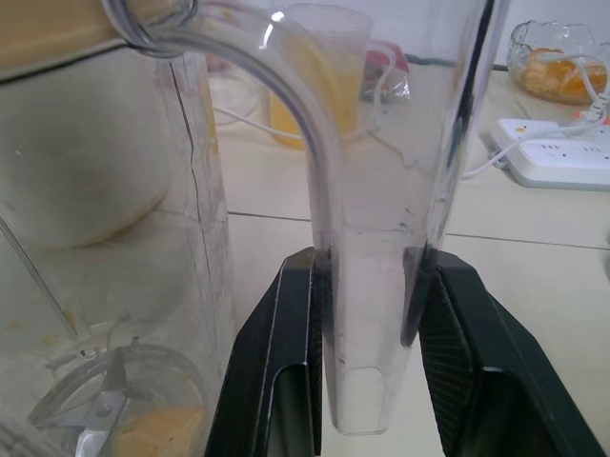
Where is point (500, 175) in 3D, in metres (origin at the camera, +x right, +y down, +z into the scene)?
(0.186, -0.047, 0.348)

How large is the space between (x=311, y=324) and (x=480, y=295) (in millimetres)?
32

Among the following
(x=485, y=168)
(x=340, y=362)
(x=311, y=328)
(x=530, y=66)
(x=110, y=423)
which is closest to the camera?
(x=311, y=328)

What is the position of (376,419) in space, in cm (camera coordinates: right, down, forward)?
(2.2, 5.6, 10.8)

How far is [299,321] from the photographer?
6.5 centimetres

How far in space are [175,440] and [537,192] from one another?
1.113 feet

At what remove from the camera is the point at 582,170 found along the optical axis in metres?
0.340

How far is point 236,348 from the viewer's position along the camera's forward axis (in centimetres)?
6.2

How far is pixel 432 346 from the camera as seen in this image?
74 millimetres

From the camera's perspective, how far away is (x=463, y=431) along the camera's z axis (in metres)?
0.064

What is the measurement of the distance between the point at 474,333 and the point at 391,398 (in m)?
0.051

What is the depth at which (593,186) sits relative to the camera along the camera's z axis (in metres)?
0.347

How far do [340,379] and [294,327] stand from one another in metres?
0.040

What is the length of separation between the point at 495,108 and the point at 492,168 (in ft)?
0.469

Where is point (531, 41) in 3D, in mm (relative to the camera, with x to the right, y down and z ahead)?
(325, -261, 527)

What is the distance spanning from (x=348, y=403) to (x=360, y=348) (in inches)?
0.98

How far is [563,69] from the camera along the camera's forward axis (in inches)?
19.09

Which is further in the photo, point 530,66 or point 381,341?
point 530,66

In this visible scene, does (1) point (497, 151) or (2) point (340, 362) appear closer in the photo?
(2) point (340, 362)

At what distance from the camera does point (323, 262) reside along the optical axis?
0.252 ft

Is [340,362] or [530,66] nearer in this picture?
[340,362]

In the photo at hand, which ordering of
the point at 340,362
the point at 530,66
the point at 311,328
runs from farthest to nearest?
1. the point at 530,66
2. the point at 340,362
3. the point at 311,328

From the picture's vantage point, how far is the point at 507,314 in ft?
0.216
